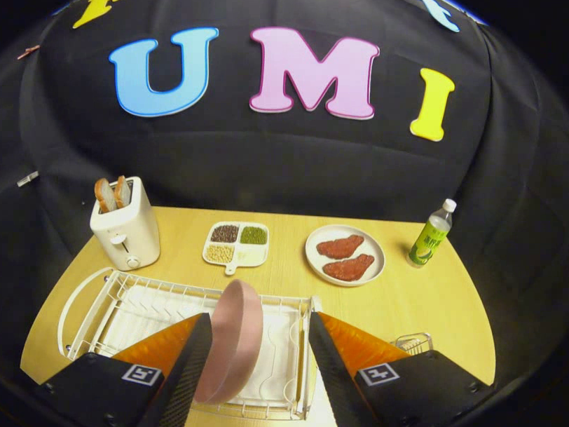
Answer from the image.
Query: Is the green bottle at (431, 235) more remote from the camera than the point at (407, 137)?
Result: no
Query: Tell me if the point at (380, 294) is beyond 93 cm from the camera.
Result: no
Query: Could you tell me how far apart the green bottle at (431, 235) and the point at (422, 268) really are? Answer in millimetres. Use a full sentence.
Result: In the real scene, the green bottle at (431, 235) and the point at (422, 268) are separated by 120 mm, point to point.
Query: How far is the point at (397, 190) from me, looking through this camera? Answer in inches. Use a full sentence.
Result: The range from the camera to the point at (397, 190) is 29.0 in.
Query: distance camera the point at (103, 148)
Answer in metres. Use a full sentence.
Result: Seen from the camera, the point at (103, 148) lies at a depth of 0.519 m.
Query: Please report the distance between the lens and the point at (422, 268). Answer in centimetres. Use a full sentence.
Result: The estimated depth of the point at (422, 268) from the camera is 50.8 cm.
